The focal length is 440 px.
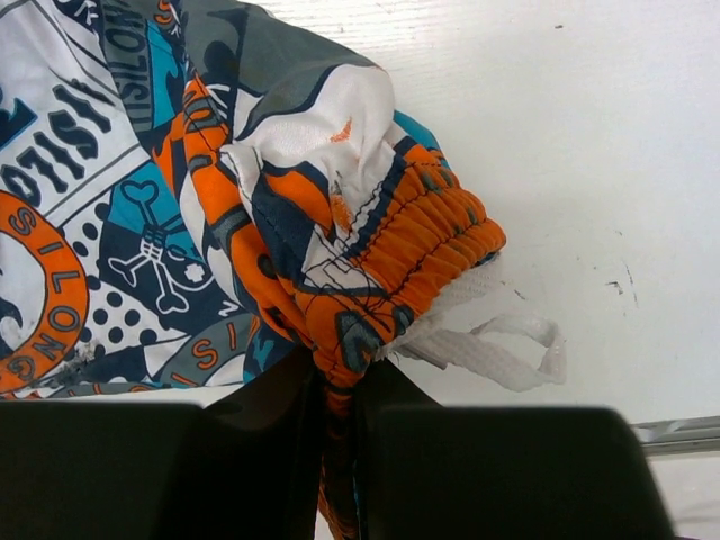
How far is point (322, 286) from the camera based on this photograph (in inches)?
4.24

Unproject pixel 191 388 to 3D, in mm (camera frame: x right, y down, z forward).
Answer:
(-126, 84, 327)

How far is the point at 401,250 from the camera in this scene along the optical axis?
117mm

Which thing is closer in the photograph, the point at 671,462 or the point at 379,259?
the point at 379,259

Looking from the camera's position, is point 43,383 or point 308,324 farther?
point 43,383

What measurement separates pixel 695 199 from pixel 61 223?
42.9 cm

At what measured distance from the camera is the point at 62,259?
0.308 metres

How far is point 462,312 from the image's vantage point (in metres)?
0.322

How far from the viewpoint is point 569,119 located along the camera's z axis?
0.273 meters

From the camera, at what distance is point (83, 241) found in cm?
30.3

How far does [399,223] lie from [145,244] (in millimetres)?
240

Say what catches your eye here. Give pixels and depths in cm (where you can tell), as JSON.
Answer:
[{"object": "white drawstring", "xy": [495, 349]}, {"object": "shorts", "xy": [169, 224], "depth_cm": 29.3}]

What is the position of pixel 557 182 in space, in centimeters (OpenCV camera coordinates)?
(12.9, -6.2, 28.7)

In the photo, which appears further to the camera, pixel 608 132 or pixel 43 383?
pixel 43 383

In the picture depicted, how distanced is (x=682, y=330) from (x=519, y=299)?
0.129 m

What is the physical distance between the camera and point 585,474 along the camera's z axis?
3.0 centimetres

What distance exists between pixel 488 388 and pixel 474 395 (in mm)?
13

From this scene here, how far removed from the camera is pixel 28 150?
11.02 inches
